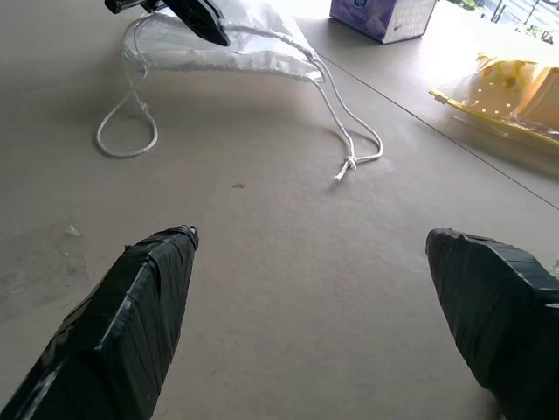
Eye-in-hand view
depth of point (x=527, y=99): 355 millimetres
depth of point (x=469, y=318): 79 millimetres
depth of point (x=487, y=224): 244 millimetres
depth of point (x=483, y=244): 74 millimetres
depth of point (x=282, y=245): 216 millimetres
